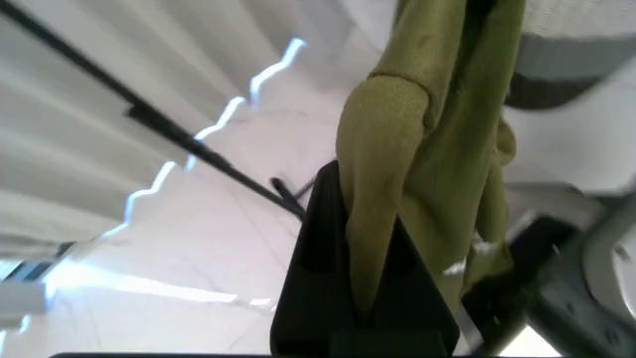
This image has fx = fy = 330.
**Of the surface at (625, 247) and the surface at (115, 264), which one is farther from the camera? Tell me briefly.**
It's the surface at (115, 264).

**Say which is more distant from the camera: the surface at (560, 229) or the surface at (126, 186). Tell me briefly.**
My answer is the surface at (126, 186).

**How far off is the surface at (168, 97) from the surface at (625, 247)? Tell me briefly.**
roughly 4.5 ft

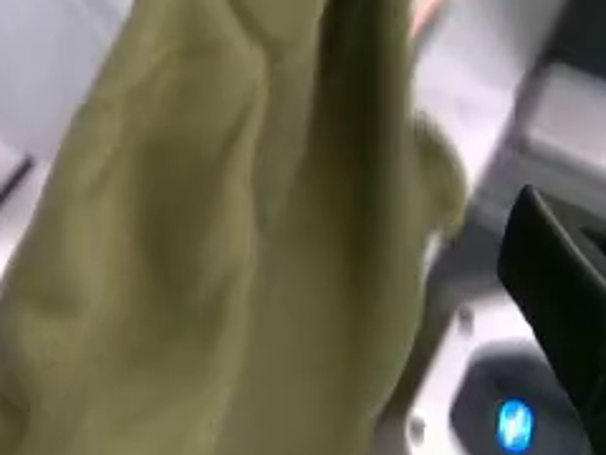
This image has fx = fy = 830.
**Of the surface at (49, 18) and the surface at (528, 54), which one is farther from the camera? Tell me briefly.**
It's the surface at (49, 18).

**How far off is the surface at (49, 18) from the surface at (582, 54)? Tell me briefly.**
roughly 1.5 ft

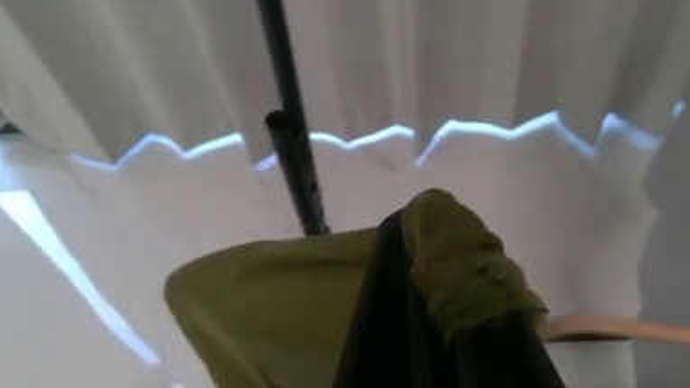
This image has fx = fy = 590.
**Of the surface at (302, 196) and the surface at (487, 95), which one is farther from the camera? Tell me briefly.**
It's the surface at (487, 95).

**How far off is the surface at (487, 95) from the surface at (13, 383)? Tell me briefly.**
roughly 4.1 ft

